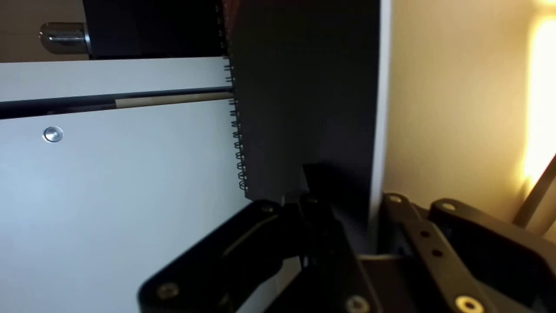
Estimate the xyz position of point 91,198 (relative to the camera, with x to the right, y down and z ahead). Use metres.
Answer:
(-0.717, 0.158, 1.216)

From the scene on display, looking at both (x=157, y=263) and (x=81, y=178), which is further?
(x=157, y=263)

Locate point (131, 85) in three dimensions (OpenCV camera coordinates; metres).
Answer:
(-0.557, -0.271, 1.200)

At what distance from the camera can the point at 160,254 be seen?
4.503 feet

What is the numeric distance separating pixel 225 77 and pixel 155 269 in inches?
34.79

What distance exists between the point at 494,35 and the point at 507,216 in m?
0.14

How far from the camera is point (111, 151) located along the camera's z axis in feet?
4.02

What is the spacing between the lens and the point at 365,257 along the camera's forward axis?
0.10m

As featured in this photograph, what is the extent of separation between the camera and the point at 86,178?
119.7 cm

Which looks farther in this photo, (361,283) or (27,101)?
(27,101)

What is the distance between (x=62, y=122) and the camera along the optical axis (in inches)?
44.89

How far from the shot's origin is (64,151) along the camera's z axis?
45.43 inches

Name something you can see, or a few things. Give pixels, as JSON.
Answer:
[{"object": "black spiral-bound book", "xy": [299, 109]}]

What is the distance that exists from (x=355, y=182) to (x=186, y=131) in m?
1.29

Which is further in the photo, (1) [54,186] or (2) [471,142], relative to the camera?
(1) [54,186]

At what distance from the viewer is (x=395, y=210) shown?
122 millimetres

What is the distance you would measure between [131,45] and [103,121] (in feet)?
1.02

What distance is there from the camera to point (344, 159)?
14.1 cm
